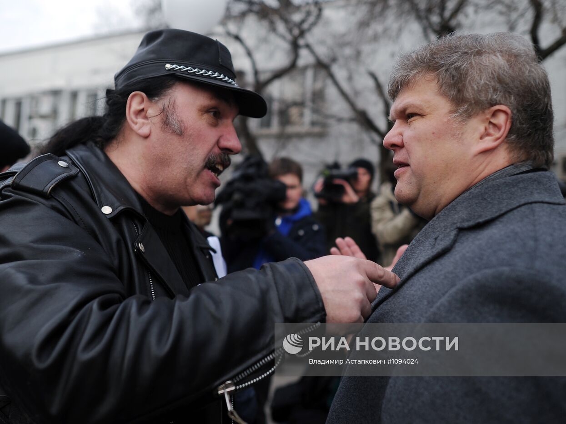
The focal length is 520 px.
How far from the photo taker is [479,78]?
4.83 feet

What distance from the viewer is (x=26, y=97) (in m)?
17.0

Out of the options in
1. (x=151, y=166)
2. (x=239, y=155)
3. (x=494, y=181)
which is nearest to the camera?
(x=494, y=181)

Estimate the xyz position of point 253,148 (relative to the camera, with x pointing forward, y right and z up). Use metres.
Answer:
(10.02, -0.57, 1.22)

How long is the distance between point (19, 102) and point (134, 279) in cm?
1823

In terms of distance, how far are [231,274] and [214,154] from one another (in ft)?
2.56

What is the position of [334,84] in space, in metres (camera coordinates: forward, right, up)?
(10.24, 1.01, 2.50)

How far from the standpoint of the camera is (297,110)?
12202mm

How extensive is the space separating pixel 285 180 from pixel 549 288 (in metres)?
3.48

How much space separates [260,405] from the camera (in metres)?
3.42

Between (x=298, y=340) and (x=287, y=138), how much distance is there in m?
11.0

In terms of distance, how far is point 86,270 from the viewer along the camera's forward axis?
1.30 metres

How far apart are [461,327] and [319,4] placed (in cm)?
891

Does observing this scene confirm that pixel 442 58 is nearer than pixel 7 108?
Yes

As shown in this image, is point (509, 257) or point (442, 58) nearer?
point (509, 257)

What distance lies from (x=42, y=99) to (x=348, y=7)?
11132 mm

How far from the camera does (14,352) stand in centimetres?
116

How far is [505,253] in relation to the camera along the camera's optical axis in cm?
123

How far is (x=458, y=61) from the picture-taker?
4.96ft

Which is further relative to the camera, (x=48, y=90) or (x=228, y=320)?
(x=48, y=90)

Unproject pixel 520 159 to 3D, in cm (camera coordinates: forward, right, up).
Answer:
(152, 69, 15)

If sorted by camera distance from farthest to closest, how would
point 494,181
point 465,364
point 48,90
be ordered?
point 48,90 → point 494,181 → point 465,364

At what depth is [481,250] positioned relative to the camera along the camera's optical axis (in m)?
1.28
